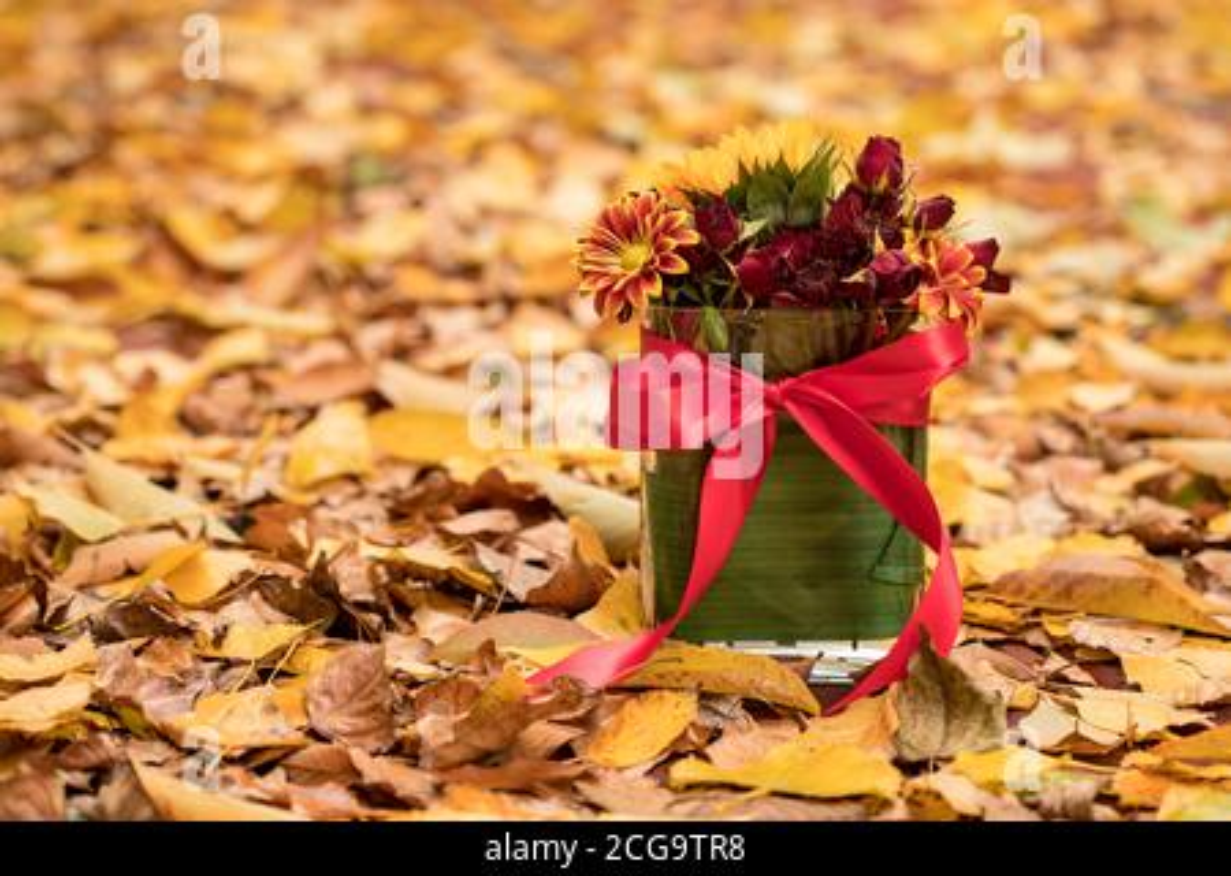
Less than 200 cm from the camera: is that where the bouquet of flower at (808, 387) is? yes
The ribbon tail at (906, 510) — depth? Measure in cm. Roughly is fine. 108
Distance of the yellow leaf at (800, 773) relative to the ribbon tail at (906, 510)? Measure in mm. 117
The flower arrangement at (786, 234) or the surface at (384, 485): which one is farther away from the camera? surface at (384, 485)
